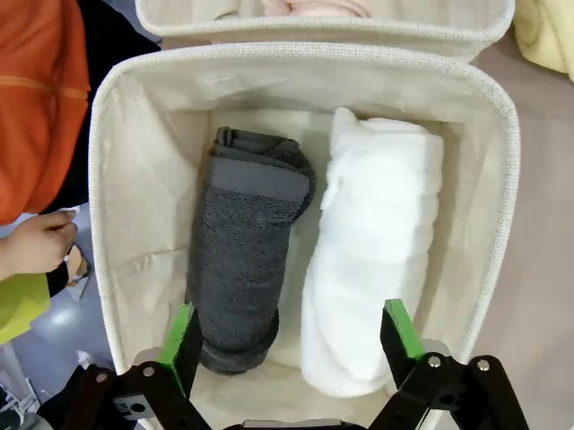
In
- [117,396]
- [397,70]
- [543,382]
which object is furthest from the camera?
[543,382]

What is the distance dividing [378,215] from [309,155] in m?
0.090

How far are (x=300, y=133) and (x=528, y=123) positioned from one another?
200 mm

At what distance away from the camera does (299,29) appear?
0.144 meters

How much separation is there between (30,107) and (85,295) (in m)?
1.511

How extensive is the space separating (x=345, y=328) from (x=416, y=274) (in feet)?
0.205

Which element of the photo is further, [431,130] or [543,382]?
[543,382]

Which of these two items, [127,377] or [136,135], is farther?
[136,135]

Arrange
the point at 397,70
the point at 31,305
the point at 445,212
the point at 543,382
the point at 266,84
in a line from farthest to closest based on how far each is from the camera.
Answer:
1. the point at 31,305
2. the point at 543,382
3. the point at 445,212
4. the point at 266,84
5. the point at 397,70

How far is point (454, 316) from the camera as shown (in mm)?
162

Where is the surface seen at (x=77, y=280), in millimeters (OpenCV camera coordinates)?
(-1137, 331, 1500)

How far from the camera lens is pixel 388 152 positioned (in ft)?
0.623

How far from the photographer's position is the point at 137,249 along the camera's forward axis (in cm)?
21.9

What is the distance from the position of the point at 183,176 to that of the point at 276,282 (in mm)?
110

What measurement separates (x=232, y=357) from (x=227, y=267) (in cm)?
8.1

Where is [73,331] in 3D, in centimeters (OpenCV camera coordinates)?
(-127.1, 66.5, 158.0)

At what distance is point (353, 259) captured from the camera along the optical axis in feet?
0.696

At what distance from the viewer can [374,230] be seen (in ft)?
0.667

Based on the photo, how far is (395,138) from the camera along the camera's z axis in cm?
18.8

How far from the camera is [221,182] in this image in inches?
8.53

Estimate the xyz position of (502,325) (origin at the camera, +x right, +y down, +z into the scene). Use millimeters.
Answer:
(211, 103, 256)

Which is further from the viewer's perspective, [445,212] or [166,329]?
[166,329]

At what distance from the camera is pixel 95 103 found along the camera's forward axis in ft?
0.511
